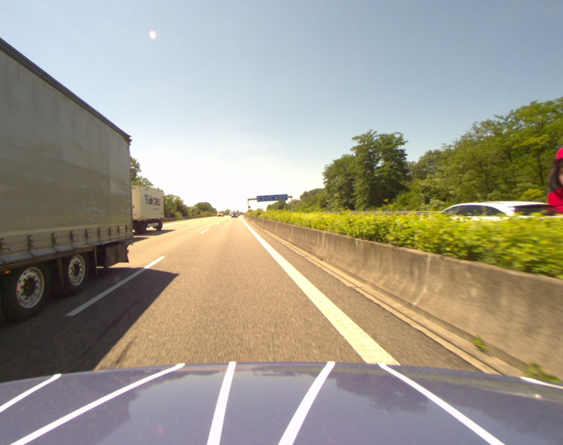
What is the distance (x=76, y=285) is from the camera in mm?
5037

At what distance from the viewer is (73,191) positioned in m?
4.92

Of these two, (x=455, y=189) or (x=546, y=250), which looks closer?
(x=546, y=250)

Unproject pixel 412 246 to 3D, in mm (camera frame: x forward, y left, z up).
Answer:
(5506, -2185, -402)

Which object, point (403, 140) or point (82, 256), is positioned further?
point (403, 140)

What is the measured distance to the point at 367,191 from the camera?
6718cm

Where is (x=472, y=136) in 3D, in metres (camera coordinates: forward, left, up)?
(41.22, -23.44, 10.87)

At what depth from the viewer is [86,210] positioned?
5405mm

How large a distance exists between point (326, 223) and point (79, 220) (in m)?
8.07

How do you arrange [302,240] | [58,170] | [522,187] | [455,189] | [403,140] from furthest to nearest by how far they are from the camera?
[403,140], [455,189], [522,187], [302,240], [58,170]

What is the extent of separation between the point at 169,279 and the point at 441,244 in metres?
5.76

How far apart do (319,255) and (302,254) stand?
1.88 metres

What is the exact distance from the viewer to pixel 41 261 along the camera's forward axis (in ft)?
13.1

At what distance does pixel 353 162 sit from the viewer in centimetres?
5957

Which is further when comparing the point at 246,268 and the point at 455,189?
the point at 455,189

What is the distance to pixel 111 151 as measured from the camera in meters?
6.58

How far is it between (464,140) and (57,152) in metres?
47.7

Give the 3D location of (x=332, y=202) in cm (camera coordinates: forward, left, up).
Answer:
(7919, -1237, 531)

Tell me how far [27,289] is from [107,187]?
318 cm

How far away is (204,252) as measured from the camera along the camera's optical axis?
470 inches

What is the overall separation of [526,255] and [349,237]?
12.4 ft

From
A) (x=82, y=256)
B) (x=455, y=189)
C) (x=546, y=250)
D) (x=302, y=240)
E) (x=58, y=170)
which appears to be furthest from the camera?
(x=455, y=189)

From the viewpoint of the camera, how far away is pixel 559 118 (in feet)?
113
